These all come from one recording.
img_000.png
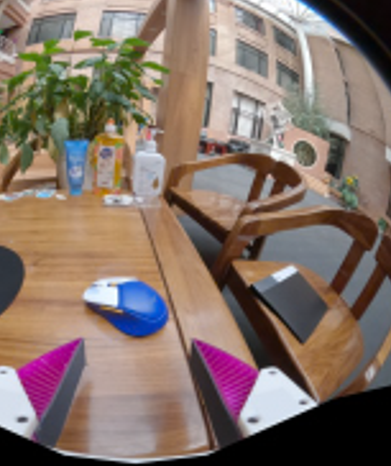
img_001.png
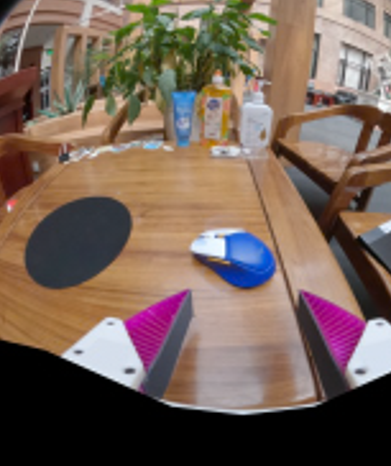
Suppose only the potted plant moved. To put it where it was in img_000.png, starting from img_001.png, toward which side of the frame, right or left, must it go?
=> left
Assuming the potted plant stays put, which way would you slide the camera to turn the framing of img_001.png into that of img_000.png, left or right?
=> right
